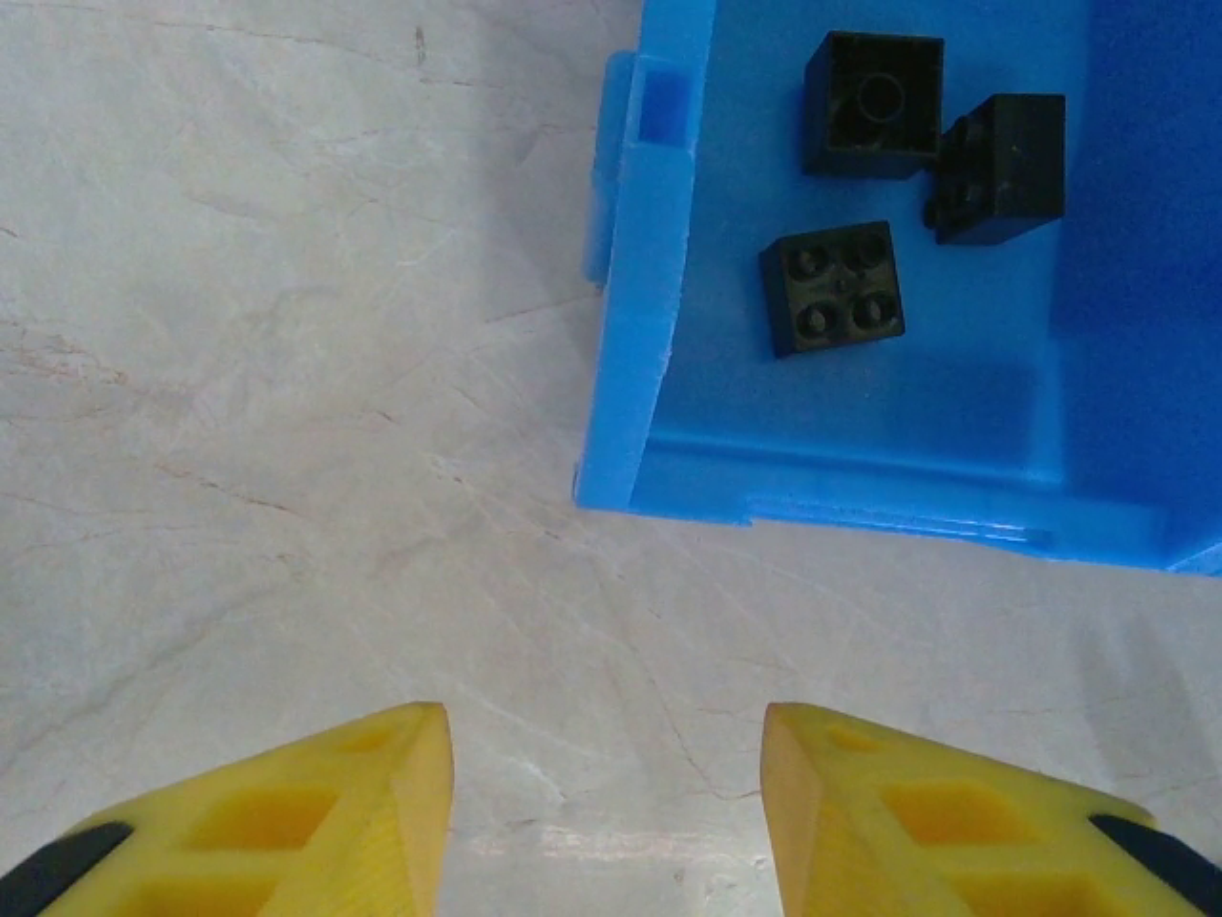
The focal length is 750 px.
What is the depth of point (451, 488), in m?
0.221
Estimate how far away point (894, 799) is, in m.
0.069
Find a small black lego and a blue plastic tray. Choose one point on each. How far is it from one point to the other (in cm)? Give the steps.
Small black lego: pixel (829, 281), depth ≈ 20.4 cm
Blue plastic tray: pixel (1041, 415), depth ≈ 22.2 cm
Difference across the image ≈ 7.8 cm
Depth difference = 22.2 - 20.4 = 1.8 cm
Straight-line distance = √(difference across the image² + depth difference²) = √(7.8² + 1.8²) = 8.0 cm
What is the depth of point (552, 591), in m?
0.224
